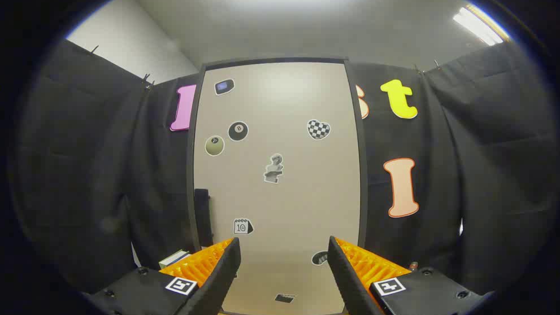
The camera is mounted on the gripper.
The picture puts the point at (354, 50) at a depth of 170.5 cm.
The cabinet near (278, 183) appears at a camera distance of 33.9 cm.
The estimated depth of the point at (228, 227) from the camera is 32.9 cm.
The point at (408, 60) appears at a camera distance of 155.3 cm.
